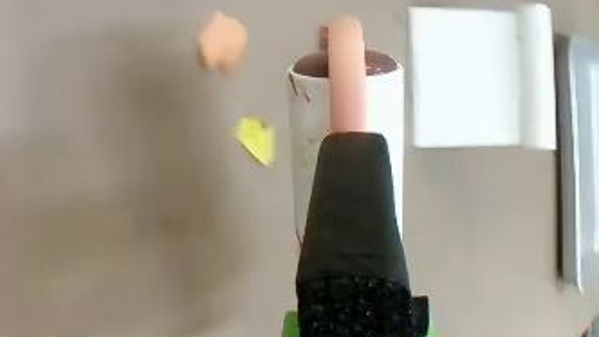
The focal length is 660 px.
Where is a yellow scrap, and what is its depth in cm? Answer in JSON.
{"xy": [255, 139], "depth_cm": 33.2}
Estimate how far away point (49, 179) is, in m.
0.235
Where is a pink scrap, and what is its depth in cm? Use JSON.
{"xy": [221, 44], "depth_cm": 31.3}
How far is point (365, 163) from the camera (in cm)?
14.8
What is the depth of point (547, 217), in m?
0.784
